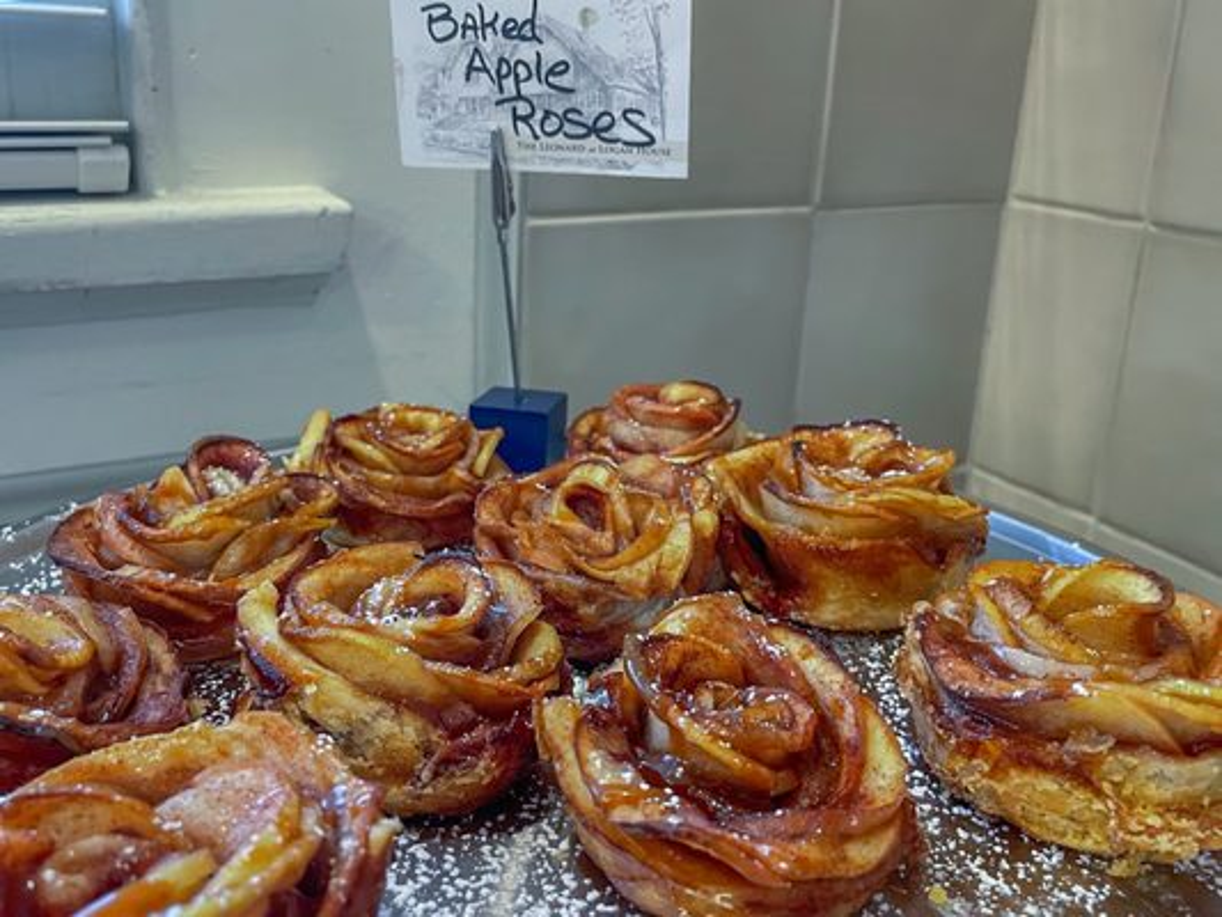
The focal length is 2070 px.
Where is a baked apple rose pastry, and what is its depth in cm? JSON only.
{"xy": [409, 668], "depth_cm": 51.4}
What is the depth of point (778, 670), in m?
0.521
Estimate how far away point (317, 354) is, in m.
0.721
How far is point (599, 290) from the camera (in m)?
0.742
